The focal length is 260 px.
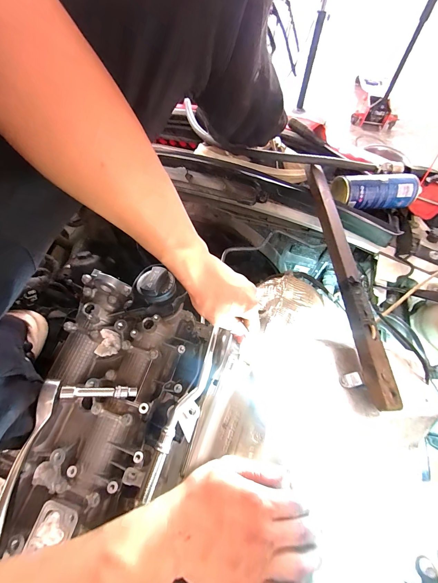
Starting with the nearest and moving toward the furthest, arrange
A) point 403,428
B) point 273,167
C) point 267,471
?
point 267,471, point 403,428, point 273,167

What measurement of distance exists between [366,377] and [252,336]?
0.491 feet

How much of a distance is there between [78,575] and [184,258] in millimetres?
257

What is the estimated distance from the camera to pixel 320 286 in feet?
1.722

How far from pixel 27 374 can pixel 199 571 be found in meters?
0.283

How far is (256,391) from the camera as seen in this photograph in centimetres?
32.2

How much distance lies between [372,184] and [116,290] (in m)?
0.507

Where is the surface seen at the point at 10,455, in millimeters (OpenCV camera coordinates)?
(-271, 214, 342)

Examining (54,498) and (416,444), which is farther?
(416,444)

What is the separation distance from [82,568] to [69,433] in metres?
0.213

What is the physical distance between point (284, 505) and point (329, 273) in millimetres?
573

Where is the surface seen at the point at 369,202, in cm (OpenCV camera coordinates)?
(29.6, -17.6, 51.8)

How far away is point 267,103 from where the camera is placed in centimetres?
36.3

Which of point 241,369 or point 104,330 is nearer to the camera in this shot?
point 241,369

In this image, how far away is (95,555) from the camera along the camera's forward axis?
0.199 meters

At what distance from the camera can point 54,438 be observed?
1.196 feet

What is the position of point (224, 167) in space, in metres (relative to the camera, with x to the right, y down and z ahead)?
(0.010, -0.254, 0.538)

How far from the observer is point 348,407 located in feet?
1.053

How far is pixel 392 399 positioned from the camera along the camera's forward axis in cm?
30.8

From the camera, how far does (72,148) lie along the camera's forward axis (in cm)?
16.4

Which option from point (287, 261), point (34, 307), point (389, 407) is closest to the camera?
point (389, 407)

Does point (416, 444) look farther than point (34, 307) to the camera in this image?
No

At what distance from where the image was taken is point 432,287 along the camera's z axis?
47.4 centimetres
